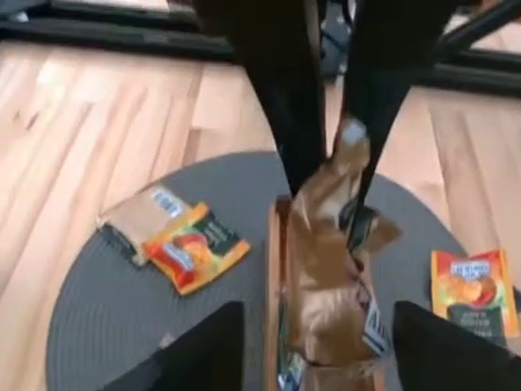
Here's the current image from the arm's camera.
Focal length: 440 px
How much space is there between your fingertips and the tan sachet at column 338, row 337? Roughly is fine.
=> Distance from the fingertips to the tan sachet at column 338, row 337: 0.01m.
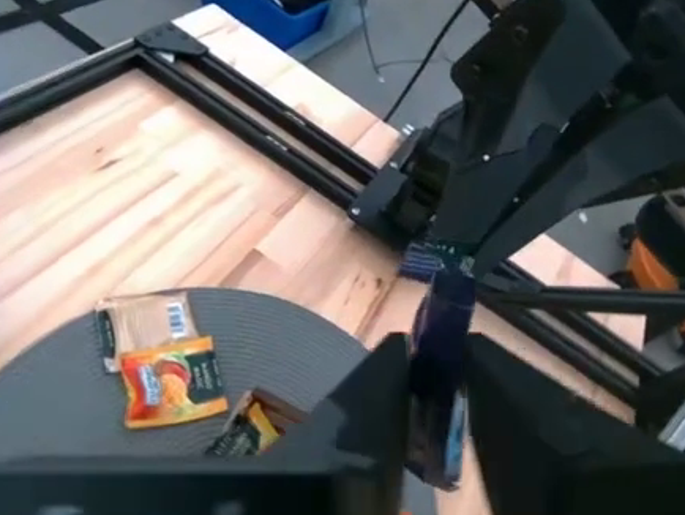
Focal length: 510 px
How much space is there between your fingertips and the barcode at column 177, row 318? Roughly is fine.
=> Distance from the fingertips to the barcode at column 177, row 318: 0.38m.
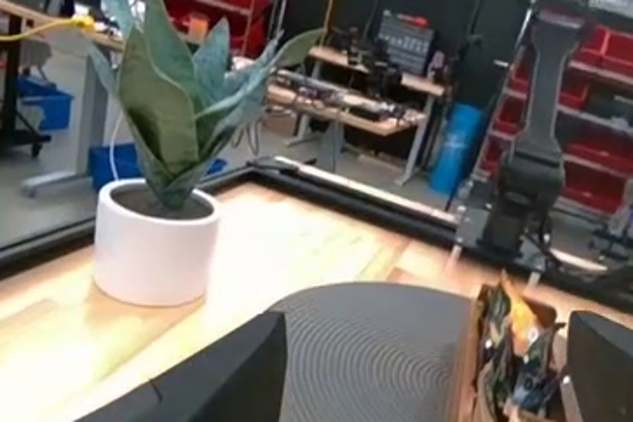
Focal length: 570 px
How much space is there between your fingertips and the white pot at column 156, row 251? Roughly is fine.
=> Distance from the fingertips to the white pot: 0.37m.
